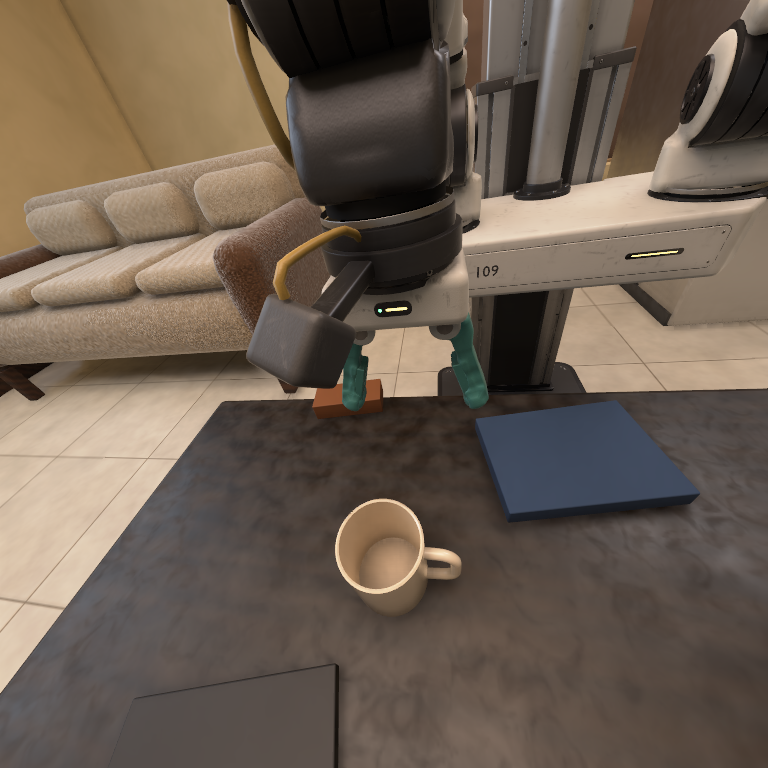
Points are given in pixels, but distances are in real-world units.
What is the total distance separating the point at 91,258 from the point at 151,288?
0.857 metres

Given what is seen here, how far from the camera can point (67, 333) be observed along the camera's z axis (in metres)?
1.337

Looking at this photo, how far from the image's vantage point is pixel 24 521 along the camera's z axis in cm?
110.5

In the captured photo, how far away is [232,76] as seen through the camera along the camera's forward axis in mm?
2434

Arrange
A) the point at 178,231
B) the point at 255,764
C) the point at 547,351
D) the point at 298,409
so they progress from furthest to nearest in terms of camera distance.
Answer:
1. the point at 178,231
2. the point at 547,351
3. the point at 298,409
4. the point at 255,764

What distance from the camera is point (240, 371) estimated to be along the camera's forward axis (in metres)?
1.644

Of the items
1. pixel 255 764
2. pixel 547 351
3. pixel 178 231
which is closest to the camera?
pixel 255 764

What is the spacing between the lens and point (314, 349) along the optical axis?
0.088 metres

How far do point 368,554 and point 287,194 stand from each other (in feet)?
5.363

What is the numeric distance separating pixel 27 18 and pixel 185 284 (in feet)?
9.557

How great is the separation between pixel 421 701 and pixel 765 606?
0.343 m

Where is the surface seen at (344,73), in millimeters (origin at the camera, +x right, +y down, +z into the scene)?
(-13, -106, 102)

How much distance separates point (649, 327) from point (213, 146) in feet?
12.017

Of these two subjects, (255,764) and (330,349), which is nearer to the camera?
(330,349)

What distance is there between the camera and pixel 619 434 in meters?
0.426

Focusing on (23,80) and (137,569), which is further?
(23,80)

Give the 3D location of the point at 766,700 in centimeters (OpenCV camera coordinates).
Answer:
(31.6, 26.1, 24.8)

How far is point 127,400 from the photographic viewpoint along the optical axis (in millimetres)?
1607

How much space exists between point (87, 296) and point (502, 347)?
1.670m

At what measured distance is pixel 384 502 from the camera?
33.3 centimetres

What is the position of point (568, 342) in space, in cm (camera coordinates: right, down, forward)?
(84.7, -19.0, 137.9)

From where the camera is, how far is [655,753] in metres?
0.237

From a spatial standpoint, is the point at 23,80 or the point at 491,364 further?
the point at 23,80
